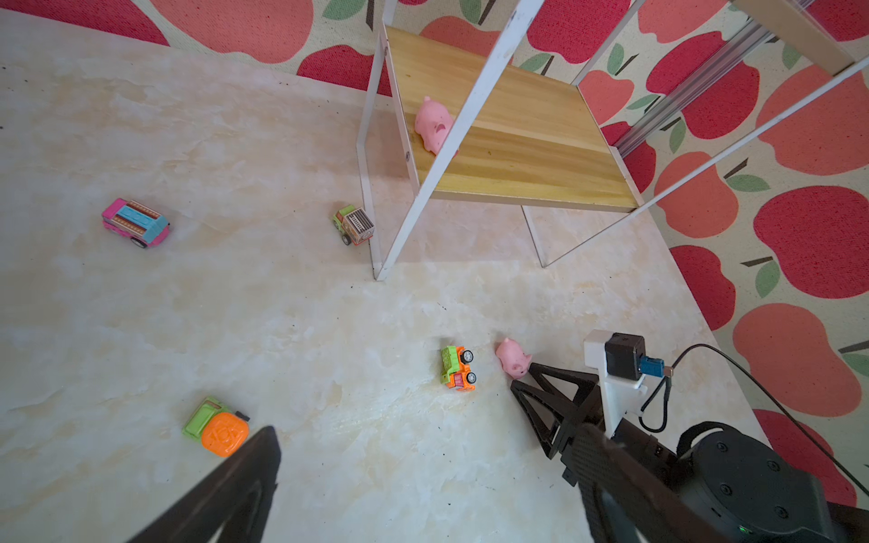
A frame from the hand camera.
In the camera image, is the pig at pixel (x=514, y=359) up or down from the pink truck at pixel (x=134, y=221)? Answer: down
Does the pig show up to the left of the hand in the frame? Yes or no? Answer: no
To get to the pink truck, must the pig move right or left in the picture? Answer: left
